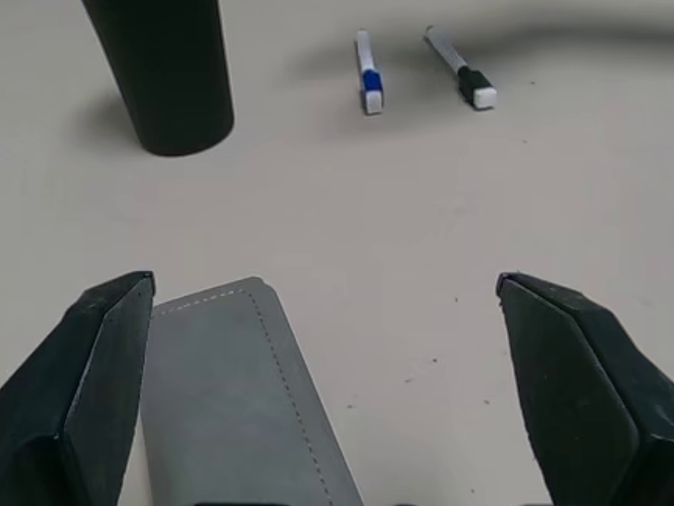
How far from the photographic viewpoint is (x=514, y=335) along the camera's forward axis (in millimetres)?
117

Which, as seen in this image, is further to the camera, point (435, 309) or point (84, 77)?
point (84, 77)

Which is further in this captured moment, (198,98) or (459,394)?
(198,98)

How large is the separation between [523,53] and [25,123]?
334 millimetres

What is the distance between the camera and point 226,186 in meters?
0.32

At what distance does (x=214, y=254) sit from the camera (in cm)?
28.3

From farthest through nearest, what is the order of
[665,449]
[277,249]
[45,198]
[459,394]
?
[45,198]
[277,249]
[459,394]
[665,449]

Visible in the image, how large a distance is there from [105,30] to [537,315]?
0.27m

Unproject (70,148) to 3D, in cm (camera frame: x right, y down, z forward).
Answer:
(-16.7, -6.6, 36.9)

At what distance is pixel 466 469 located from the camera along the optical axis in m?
0.20

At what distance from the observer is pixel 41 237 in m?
0.30

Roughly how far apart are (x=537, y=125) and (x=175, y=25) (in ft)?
0.65

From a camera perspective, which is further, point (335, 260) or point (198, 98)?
point (198, 98)

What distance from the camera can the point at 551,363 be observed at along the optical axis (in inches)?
4.05

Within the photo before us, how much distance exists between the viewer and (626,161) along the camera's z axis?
30.6cm

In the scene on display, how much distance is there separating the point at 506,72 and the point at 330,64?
4.53 inches

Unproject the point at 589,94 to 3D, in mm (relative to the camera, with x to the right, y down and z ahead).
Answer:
(142, -90, 356)

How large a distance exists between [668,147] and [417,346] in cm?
17.6

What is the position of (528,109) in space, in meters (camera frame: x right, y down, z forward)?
(0.106, -0.080, 0.351)

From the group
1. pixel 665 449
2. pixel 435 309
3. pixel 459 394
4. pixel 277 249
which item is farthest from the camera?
pixel 277 249

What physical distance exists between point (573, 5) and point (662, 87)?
128mm

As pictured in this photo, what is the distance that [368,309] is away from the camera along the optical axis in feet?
0.82

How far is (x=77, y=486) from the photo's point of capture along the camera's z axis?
0.08 metres
